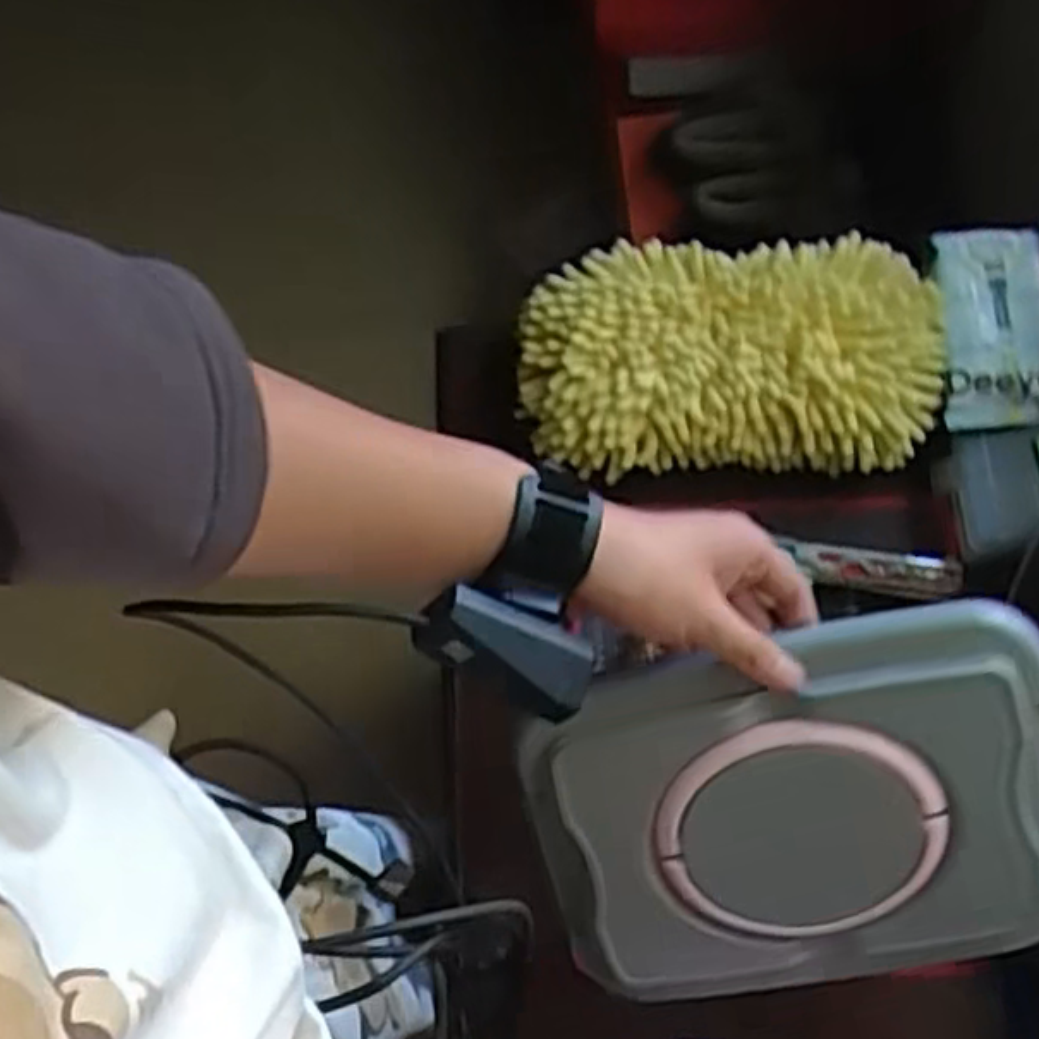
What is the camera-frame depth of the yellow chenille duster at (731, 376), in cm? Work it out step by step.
Opposite edges: (516, 366), (945, 355)
True span parallel to the image plane ≈ 27.1 cm
Apparent span = sqrt((945 - 516)^2 + (366 - 355)^2) = 429 px
Focal length ≈ 1120 px
Distance from the camera = focal length * true span / apparent span = 1120 * 27.1 / 429 = 70.8 cm
